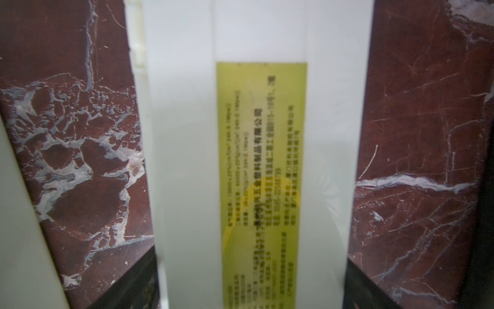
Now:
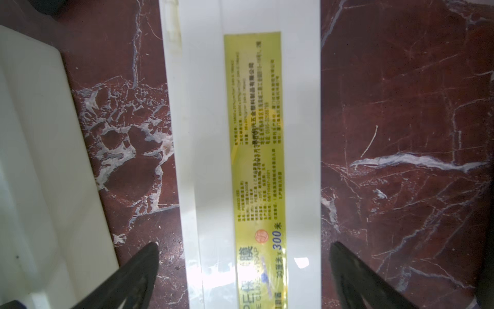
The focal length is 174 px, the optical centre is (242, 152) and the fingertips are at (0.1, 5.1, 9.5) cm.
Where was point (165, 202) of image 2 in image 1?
[134, 233]
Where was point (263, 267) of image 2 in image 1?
out of view
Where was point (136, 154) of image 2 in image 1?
[93, 175]
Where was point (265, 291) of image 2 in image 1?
out of view
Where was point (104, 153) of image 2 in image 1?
[46, 173]
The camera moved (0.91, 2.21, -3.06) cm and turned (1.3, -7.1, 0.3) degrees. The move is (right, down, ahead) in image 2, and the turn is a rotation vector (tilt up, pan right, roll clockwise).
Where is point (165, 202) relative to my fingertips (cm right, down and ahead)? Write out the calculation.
Match in image 1: (134, 233)
Lens distortion: small
Corrected for the turn = (134, 233) rotated by (-1.3, 7.1, -0.3) degrees = (161, 233)
Parallax in y = 233 - 202 = 31 px
Pixels from centre = 233 - 152 = 81 px
Depth = (focal length × move down - pixels from centre × move ahead) / parallax = (174 × 2.21 - 81 × (-3.06)) / 31 = (384.54 - (-247.86)) / 31 = 632.4 / 31 = 20.4 cm
Right of the camera ≈ -9.1 cm
Down from the camera ≈ 5.6 cm
Offset = (right, down, depth) - fingertips = (-9.1, 5.6, 20.4) - (0.1, 5.1, 9.5) = (-9.2, 0.5, 10.9) cm
Between the fingers? no
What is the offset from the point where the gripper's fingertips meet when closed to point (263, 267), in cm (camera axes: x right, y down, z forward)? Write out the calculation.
Match in image 1: out of view, so can't triangulate
Depth by eye ≈ 10.6 cm
Right of the camera ≈ 1.3 cm
Down from the camera ≈ 6.6 cm
Offset = (right, down, depth) - fingertips = (1.3, 6.6, 10.6) - (0.1, 5.1, 9.5) = (1.2, 1.5, 1.1) cm
Between the fingers? no
